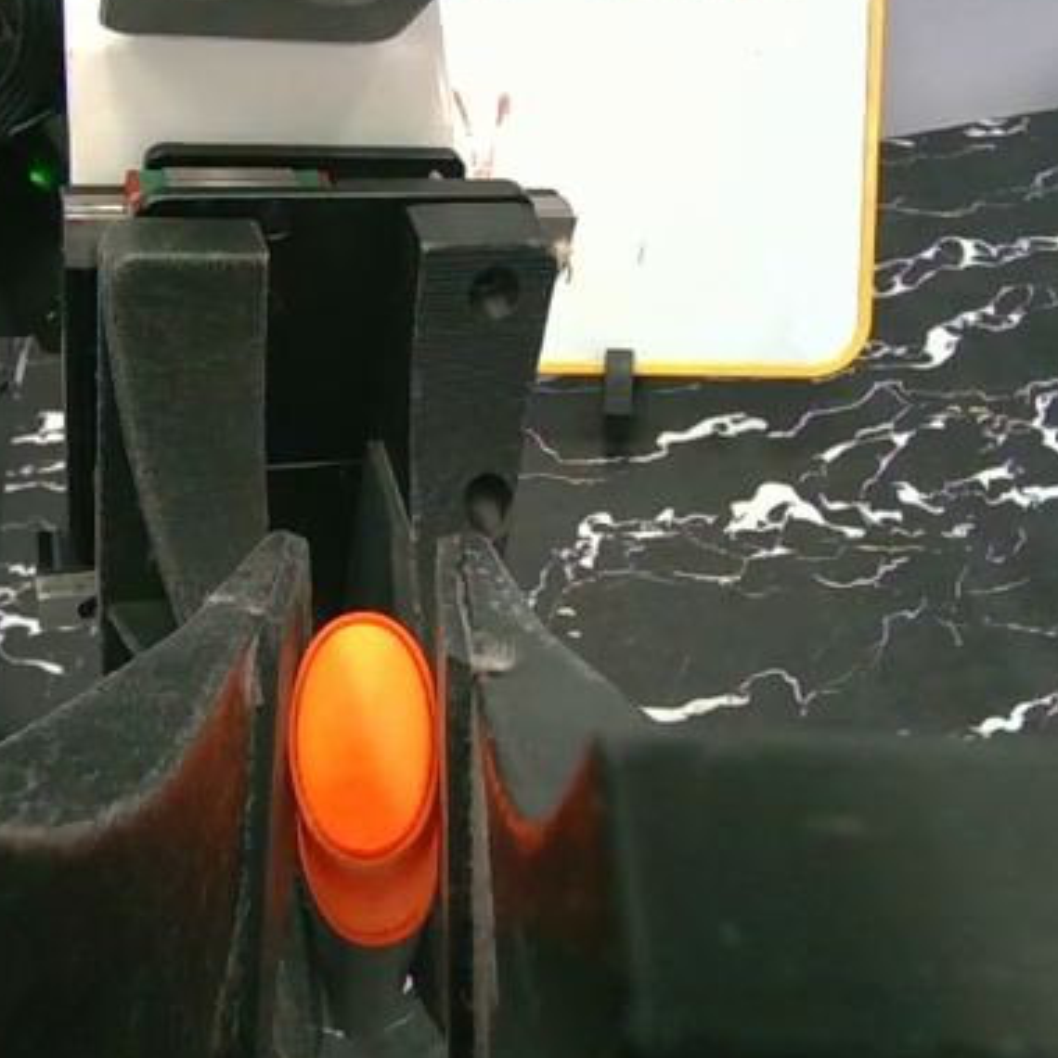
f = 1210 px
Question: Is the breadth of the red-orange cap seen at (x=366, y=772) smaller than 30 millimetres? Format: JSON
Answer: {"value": true}

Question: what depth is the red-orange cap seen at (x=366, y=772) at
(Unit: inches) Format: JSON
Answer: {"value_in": 4.6}

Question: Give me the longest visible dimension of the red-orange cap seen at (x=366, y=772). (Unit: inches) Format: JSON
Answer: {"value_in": 1.3}

